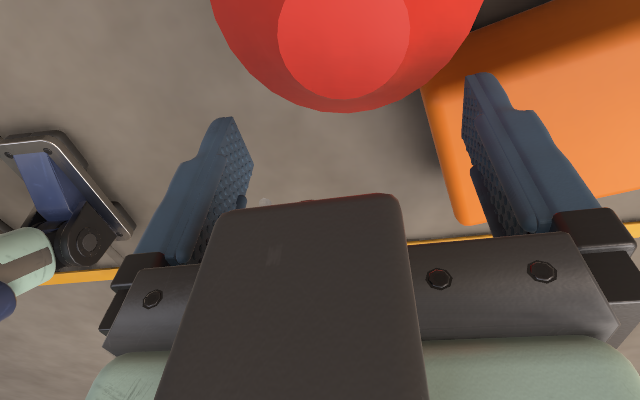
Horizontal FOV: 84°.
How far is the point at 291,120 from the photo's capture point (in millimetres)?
349

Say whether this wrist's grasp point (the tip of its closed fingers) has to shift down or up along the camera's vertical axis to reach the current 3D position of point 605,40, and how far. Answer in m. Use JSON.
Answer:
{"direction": "up", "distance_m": 0.061}

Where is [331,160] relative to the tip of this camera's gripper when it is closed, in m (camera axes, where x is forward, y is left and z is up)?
(0.227, -0.001, 0.010)

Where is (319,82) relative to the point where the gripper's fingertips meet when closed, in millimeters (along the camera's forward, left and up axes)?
(-60, 12, -1)

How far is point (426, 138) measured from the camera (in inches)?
13.98

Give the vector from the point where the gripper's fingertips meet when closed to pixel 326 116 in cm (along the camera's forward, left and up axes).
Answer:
(18.9, 0.5, 4.8)

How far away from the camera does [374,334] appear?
1.58 inches

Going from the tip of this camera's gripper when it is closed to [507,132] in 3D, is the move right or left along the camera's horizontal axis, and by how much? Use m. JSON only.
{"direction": "right", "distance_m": 0.044}

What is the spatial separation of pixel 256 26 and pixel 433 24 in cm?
4.8

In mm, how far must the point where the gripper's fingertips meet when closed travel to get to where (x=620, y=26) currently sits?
185

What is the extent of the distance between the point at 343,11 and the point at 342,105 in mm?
48

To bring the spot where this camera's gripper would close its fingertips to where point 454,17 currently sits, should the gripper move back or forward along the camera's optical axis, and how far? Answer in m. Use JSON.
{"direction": "back", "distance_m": 0.049}

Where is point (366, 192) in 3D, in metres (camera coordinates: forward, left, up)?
(0.412, -0.054, 0.009)

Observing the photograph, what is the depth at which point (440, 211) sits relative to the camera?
0.43 meters

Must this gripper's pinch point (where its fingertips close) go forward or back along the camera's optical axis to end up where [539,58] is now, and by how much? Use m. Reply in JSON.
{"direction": "forward", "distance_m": 0.066}

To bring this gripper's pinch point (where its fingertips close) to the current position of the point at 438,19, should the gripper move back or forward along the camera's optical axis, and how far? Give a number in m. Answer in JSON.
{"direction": "back", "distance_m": 0.057}

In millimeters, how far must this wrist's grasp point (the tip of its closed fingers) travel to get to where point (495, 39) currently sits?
169

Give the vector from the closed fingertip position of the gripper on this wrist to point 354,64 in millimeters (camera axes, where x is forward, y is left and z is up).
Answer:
(-64, 3, 2)

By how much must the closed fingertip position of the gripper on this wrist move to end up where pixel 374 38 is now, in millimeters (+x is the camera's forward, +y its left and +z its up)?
(-69, -1, 6)
